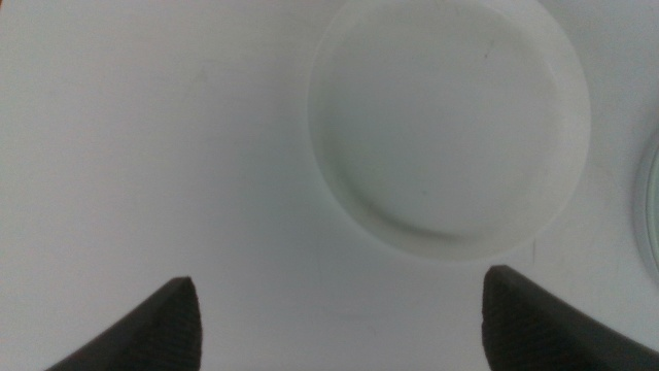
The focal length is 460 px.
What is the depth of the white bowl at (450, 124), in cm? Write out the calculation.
True span ≈ 19.0 cm
Edges: (309, 130), (590, 130)
Apparent span = 590 − 309 = 281 px
Depth = focal length × true span / apparent span = 460 × 19.0 / 281 = 31.1 cm
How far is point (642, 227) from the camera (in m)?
0.313
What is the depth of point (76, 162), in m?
0.272
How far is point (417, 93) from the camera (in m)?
0.303
